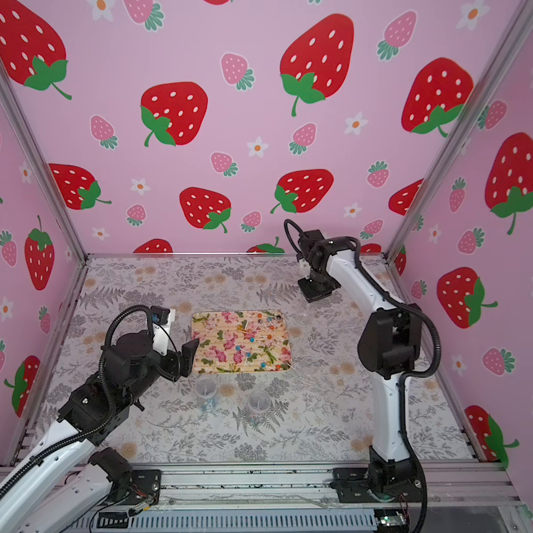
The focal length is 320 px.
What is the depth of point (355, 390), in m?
0.907
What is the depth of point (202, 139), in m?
0.940
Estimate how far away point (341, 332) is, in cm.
103.1
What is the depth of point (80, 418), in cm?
49.3
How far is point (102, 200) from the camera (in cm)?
108.7
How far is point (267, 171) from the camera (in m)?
1.018
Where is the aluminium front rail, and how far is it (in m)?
(194, 499), 0.746 m
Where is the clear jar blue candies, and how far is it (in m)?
(207, 395), 0.794 m
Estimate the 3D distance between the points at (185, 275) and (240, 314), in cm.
26.4
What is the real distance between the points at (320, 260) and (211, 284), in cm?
48.2
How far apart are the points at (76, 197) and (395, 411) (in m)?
1.077
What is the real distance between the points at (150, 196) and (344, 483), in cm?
97.8
